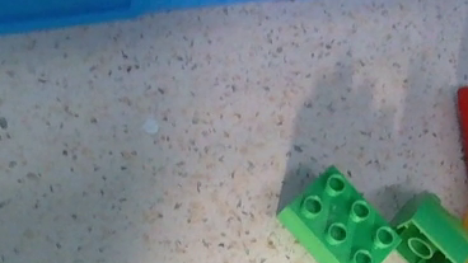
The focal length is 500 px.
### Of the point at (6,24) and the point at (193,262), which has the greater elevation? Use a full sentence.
Of the point at (6,24) and the point at (193,262), the point at (6,24) is higher.

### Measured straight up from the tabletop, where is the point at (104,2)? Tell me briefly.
The point at (104,2) is 4 centimeters above the tabletop.

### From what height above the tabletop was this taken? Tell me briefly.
The lens's height over the tabletop is 22 centimeters.

